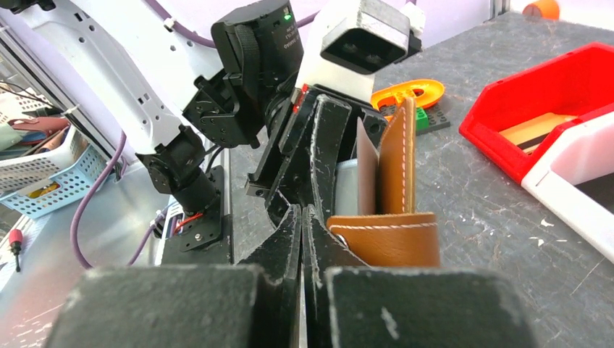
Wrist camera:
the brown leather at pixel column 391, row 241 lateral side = right
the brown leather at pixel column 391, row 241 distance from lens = 4 in
